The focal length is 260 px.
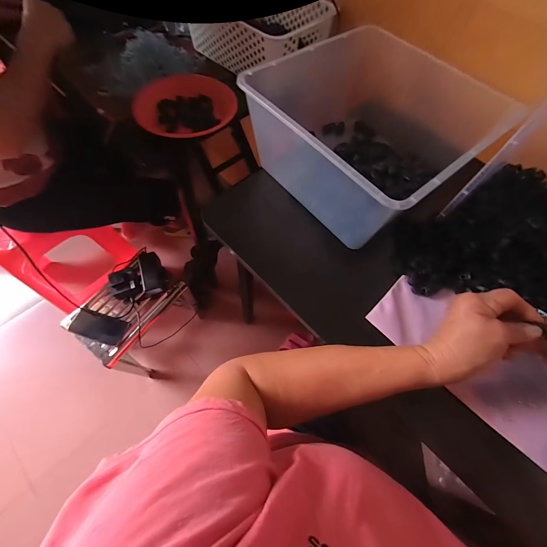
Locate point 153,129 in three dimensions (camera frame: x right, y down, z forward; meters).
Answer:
(-0.227, -0.271, 0.496)

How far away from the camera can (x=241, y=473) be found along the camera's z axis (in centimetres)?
16.8

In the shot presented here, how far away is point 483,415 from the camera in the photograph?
318mm

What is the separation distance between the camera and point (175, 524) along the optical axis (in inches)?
5.09

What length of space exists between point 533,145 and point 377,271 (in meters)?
0.625

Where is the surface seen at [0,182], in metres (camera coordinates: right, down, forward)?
(-0.610, -0.203, 0.589)

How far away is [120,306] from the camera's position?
823 millimetres

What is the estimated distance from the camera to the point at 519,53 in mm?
415

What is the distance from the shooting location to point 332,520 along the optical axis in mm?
175

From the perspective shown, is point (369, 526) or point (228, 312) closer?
point (369, 526)

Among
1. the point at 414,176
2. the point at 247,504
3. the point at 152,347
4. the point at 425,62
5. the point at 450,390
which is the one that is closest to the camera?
the point at 247,504

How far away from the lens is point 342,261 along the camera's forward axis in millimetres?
545

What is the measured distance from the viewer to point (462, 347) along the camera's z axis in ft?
0.863

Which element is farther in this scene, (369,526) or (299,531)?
(369,526)

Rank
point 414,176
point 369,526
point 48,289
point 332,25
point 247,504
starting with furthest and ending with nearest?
point 48,289 > point 332,25 > point 414,176 > point 369,526 > point 247,504

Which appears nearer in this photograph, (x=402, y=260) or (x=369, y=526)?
(x=369, y=526)

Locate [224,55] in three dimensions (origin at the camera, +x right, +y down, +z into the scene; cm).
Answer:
(-11.0, -48.8, 58.9)

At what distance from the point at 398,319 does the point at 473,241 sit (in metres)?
0.160

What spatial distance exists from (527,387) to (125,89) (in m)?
0.874

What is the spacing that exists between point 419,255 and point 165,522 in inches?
16.08

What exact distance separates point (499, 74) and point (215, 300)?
98.0 cm

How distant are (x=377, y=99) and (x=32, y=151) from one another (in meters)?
0.778

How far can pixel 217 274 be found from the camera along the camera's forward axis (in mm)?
1016
